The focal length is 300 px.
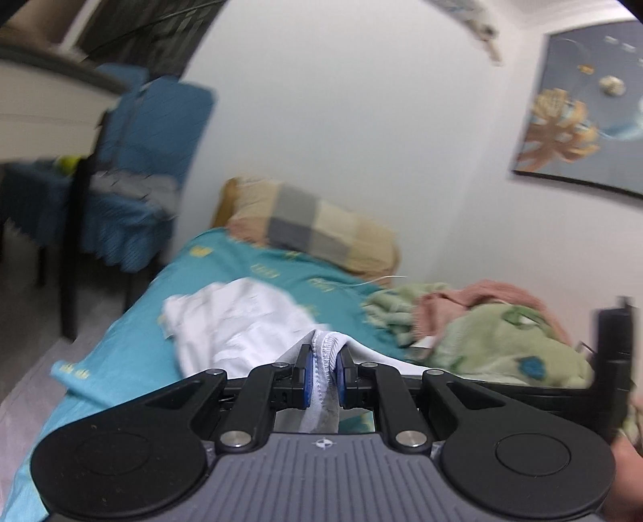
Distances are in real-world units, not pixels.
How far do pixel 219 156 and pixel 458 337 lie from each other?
1204 millimetres

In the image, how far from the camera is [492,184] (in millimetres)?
1282

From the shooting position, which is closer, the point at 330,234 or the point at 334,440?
the point at 334,440

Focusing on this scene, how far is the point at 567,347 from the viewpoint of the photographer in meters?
0.460

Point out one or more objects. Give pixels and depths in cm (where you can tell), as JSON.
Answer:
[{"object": "white garment", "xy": [241, 317]}, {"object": "teal sheet", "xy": [225, 273], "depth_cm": 71.0}]

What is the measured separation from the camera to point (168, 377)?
0.334 m

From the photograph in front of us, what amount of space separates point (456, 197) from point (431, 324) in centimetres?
102.3

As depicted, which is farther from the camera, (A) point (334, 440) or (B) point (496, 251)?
(B) point (496, 251)

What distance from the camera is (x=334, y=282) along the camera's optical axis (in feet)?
3.384

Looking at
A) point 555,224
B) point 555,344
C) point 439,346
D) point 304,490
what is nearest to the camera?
point 304,490

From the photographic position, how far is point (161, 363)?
35.2 centimetres

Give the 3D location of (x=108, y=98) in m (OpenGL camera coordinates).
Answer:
(-0.507, 0.427, -0.467)

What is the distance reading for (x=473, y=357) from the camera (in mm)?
531

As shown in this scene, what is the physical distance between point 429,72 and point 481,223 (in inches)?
33.02

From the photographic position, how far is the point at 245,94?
1145 mm

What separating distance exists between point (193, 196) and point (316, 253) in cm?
66.3

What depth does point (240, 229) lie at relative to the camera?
3.404 ft

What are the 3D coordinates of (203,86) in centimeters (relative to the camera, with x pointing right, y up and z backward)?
(-56.2, 90.0, -109.4)
